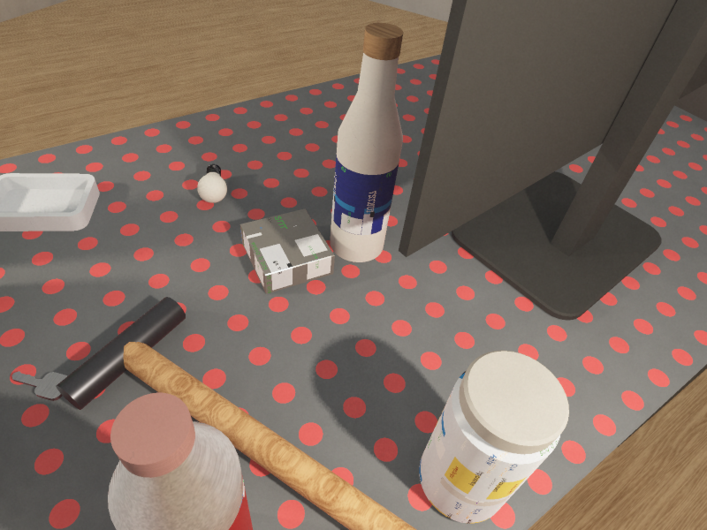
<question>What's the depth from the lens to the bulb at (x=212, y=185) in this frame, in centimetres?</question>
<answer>55.4 centimeters</answer>
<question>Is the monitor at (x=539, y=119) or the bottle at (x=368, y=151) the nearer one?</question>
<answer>The monitor</answer>
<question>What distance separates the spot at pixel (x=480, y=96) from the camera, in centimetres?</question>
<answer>28.0 centimeters</answer>
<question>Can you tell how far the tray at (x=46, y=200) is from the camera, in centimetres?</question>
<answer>55.2 centimeters</answer>
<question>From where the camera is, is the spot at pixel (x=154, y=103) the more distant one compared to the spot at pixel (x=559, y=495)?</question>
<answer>Yep</answer>
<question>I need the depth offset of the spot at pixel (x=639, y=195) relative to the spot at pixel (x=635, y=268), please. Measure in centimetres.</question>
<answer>10.0 centimeters</answer>
